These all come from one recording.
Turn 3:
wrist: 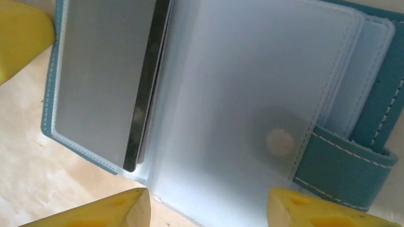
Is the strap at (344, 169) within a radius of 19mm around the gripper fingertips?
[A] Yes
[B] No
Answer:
[B] No
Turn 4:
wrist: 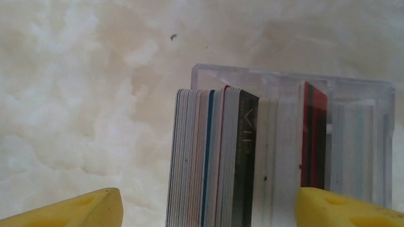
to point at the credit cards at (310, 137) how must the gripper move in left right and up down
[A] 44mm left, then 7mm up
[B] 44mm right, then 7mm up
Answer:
[B] 44mm right, then 7mm up
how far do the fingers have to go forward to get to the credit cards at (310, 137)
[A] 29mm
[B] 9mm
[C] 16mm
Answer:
[A] 29mm
